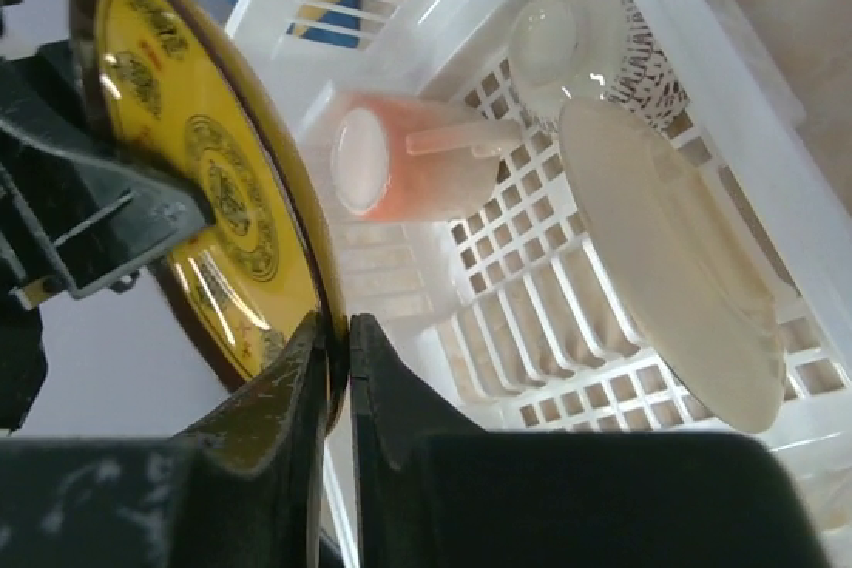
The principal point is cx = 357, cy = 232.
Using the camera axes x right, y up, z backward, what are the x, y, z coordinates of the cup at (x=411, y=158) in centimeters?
(3.4, 4.6, -38.2)
